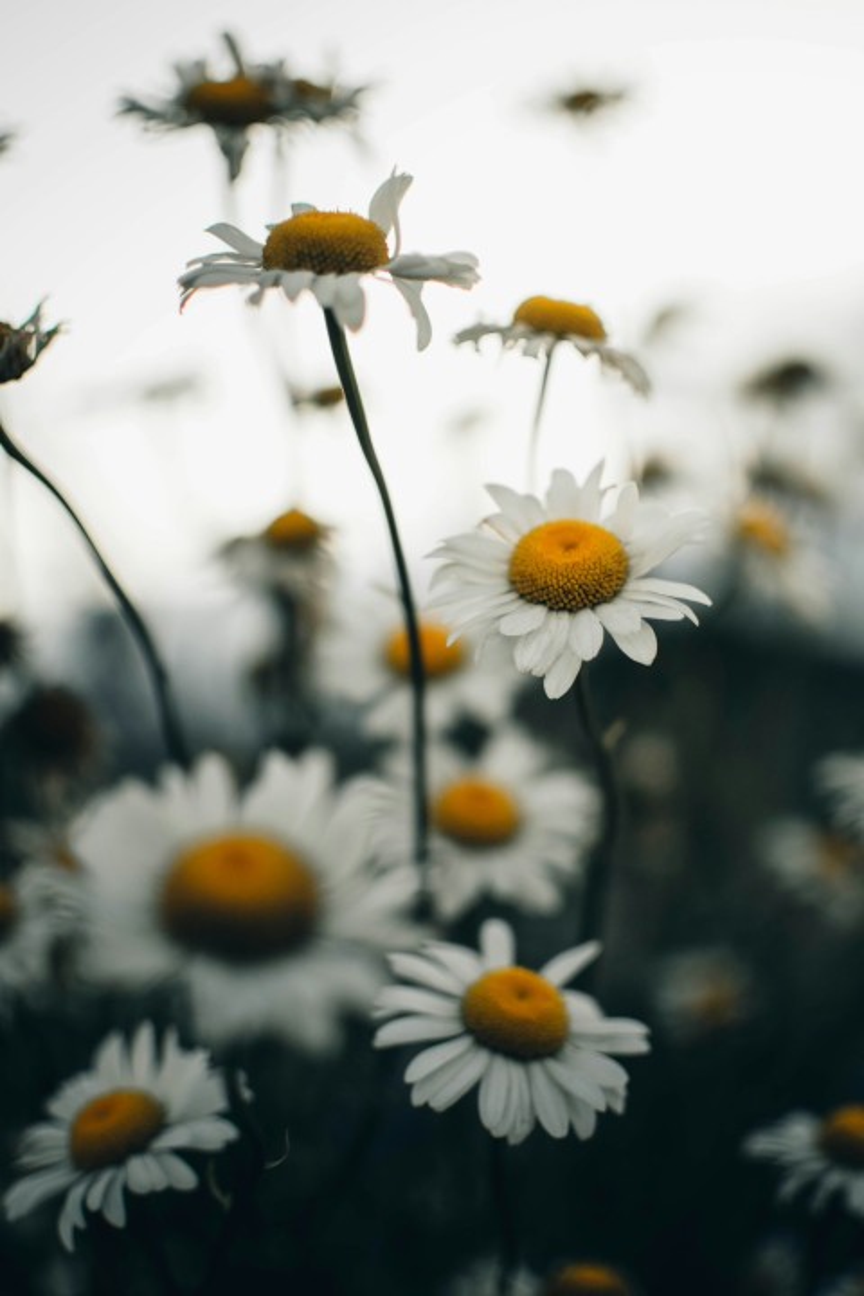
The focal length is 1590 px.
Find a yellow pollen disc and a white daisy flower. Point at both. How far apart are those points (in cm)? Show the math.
Yellow pollen disc: at (240, 899), depth ≈ 17.2 cm
White daisy flower: at (245, 895), depth ≈ 17.2 cm
Offset in the image plane ≈ 0.1 cm
Depth offset = 17.2 - 17.2 = 0.0 cm
Distance = √(offset in the image plane² + depth offset²) = √(0.1² + 0.0²) = 0.1 cm
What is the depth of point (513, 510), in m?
0.175
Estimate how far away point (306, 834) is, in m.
0.190
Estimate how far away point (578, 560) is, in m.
0.166
